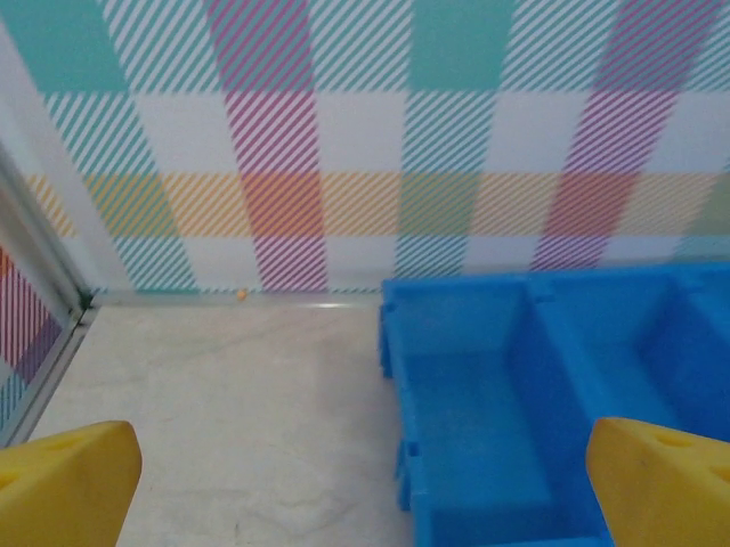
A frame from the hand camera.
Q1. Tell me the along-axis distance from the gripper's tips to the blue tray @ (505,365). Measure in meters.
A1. 0.328 m.

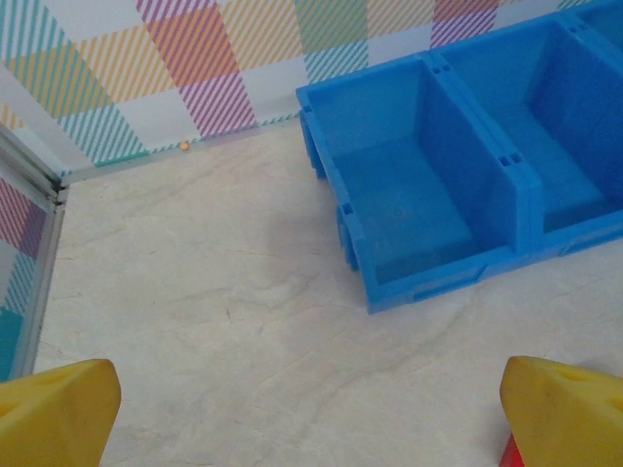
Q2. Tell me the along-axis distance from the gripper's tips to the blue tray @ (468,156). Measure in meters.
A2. 0.296 m.

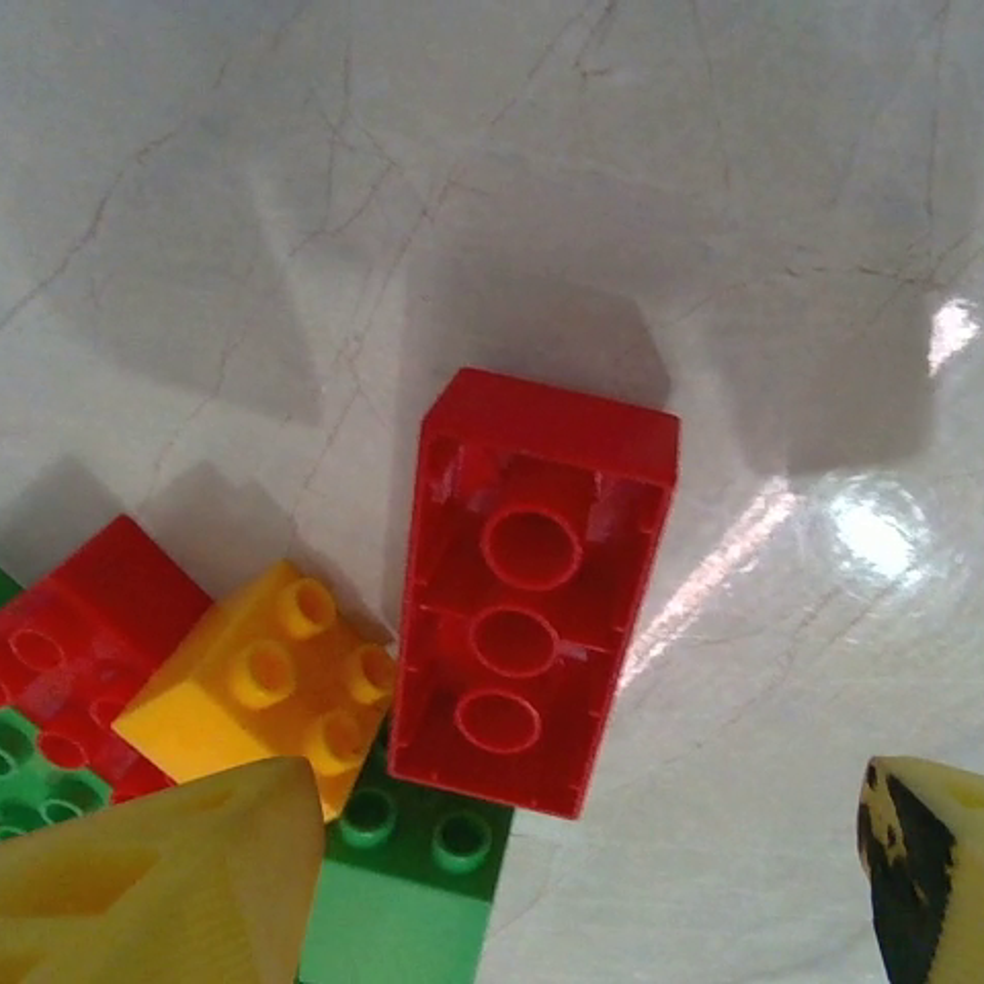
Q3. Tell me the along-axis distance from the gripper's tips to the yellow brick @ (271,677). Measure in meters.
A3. 0.030 m.

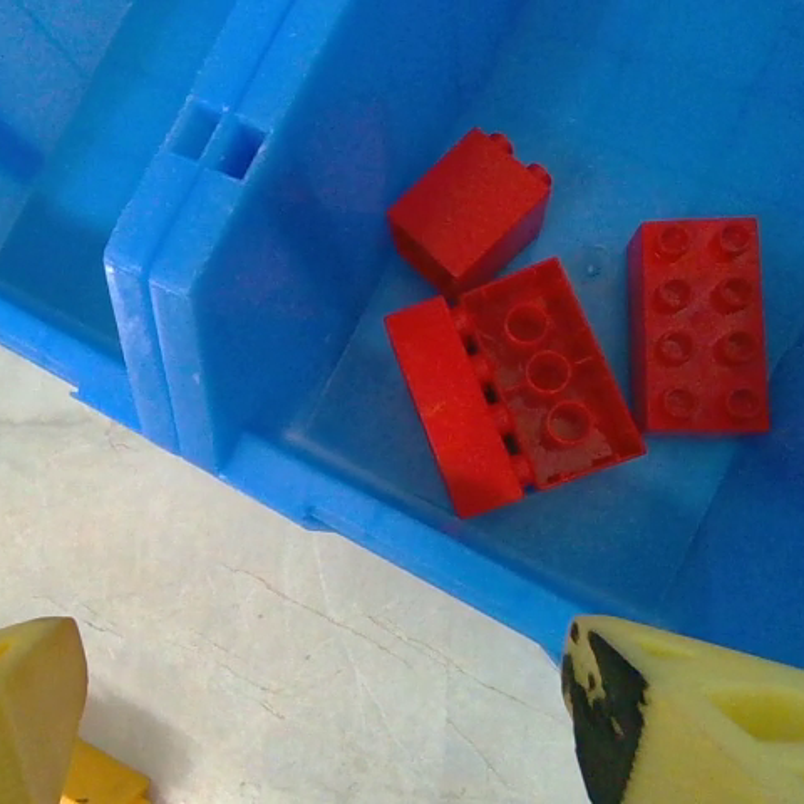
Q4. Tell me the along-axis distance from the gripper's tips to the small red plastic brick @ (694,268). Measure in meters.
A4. 0.122 m.

